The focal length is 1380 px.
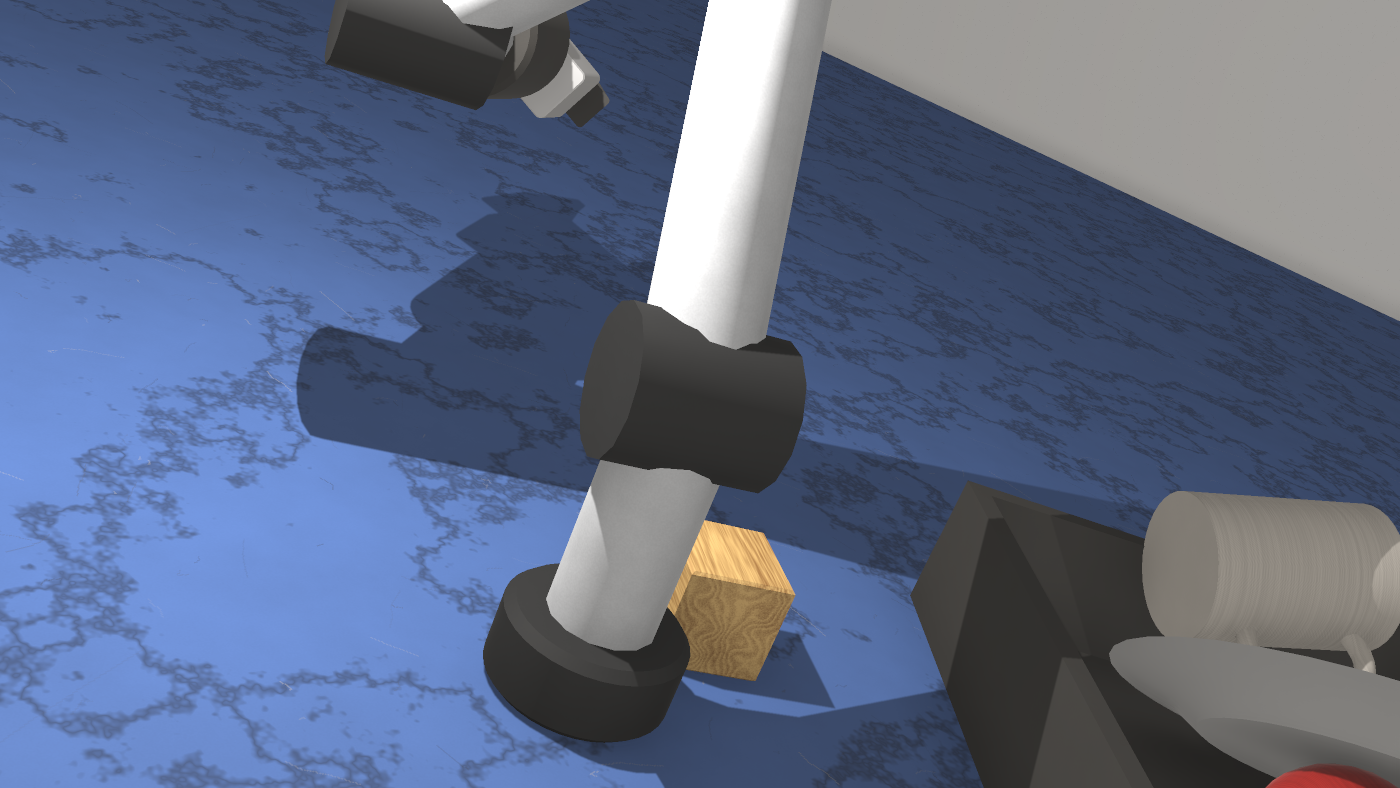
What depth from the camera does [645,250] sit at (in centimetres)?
117.2

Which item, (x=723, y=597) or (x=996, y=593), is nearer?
(x=723, y=597)

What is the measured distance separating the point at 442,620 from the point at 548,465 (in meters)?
0.18

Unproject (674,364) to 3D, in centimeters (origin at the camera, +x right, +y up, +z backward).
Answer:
(-0.9, 1.0, -48.5)

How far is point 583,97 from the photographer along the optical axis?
780mm

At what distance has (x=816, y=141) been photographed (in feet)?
6.58

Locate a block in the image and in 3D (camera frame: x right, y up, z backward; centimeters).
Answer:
[731,601], at (1.4, -9.0, -59.4)

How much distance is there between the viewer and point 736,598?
1.948 ft

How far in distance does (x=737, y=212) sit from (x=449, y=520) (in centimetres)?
23.3

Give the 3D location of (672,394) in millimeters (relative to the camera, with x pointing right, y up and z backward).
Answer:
(-10, 0, -483)

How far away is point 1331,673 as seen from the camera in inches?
21.01

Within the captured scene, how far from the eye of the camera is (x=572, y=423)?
797mm

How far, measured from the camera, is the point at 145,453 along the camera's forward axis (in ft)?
1.97

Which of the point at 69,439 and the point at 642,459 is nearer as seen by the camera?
the point at 642,459

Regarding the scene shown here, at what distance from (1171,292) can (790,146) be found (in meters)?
1.59

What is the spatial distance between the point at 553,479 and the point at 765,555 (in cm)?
15.1

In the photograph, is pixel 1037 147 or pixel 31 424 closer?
pixel 31 424

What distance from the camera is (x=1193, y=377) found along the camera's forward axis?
1.52 m
